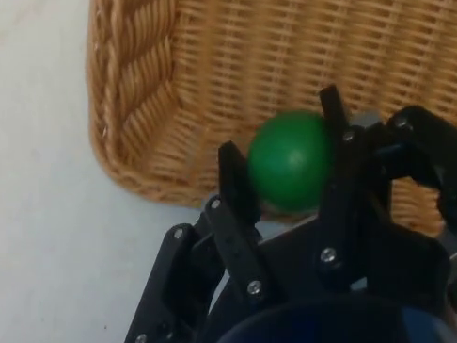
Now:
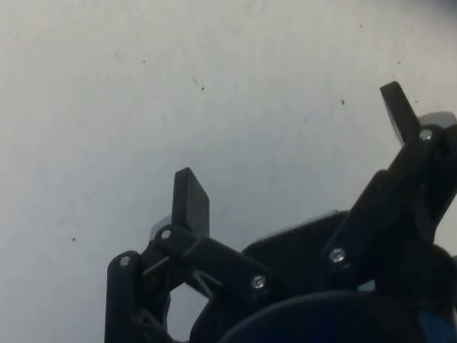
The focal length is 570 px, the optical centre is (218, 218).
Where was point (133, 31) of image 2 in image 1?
[25, 296]
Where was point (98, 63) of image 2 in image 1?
[3, 329]
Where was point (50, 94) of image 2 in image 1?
out of view
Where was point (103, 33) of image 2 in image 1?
out of view
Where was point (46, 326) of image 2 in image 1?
out of view
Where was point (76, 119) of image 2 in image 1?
out of view
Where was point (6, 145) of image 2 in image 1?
out of view
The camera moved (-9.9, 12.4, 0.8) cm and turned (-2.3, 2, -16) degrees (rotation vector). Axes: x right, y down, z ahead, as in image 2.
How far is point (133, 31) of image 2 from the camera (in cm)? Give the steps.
Match in image 1: (25, 296)
Lens distortion: small
With the camera's turn undone = (25, 296) rotated by (2.3, -2, 16) degrees = (-8, 215)
Shift in y = 215 - 31 = 184 px
Pixels from centre = 215 - 218 = -3 px
Depth = (focal length × move down - pixels from centre × move ahead) / shift = (570 × 12.4 - (-3) × 0.8) / 184 = (7068 - (-2.4)) / 184 = 7070.4 / 184 = 38.4 cm
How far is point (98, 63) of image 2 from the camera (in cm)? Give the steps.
Match in image 1: (3, 329)
Lens distortion: small
With the camera's turn undone = (3, 329) rotated by (2.3, -2, 16) degrees = (-38, 240)
Shift in y = 240 - 63 = 177 px
Pixels from centre = 240 - 218 = 22 px
Depth = (focal length × move down - pixels from centre × move ahead) / shift = (570 × 12.4 - 22 × 0.8) / 177 = (7068 - 17.6) / 177 = 7050.4 / 177 = 39.8 cm
